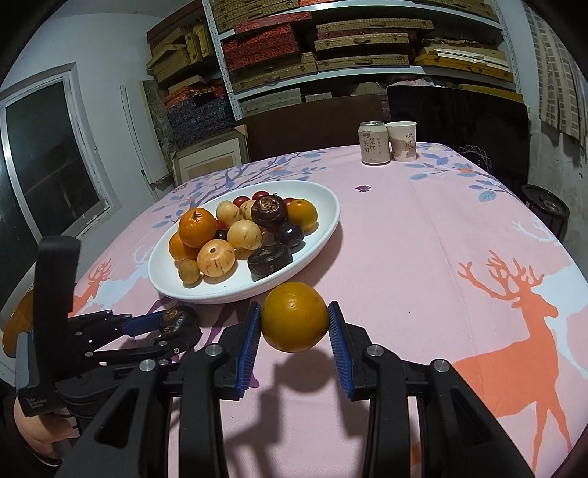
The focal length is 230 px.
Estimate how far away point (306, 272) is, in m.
0.23
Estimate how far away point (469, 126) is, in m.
0.83
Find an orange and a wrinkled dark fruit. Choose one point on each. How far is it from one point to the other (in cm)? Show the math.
Orange: pixel (294, 316), depth ≈ 10.3 cm
Wrinkled dark fruit: pixel (268, 259), depth ≈ 20.4 cm
Gap across the image ≈ 3.3 cm
Depth gap = 20.4 - 10.3 = 10.1 cm
Distance = √(gap across the image² + depth gap²) = √(3.3² + 10.1²) = 10.6 cm
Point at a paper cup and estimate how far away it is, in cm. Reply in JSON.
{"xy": [401, 131], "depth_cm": 38.5}
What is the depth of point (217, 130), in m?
1.38
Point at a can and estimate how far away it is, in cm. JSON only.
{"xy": [374, 145], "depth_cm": 41.1}
